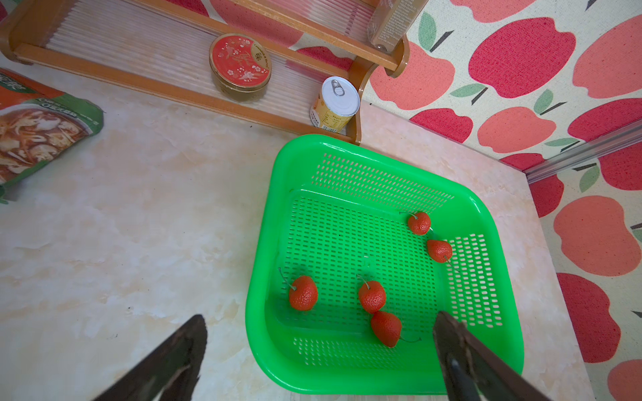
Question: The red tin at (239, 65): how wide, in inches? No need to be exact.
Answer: About 4 in, judging by the image.

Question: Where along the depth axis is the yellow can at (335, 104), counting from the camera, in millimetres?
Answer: Depth: 384 mm.

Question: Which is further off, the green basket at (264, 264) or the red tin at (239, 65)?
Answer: That would be the red tin.

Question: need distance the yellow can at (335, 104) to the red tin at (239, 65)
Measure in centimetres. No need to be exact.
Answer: They're about 17 cm apart.

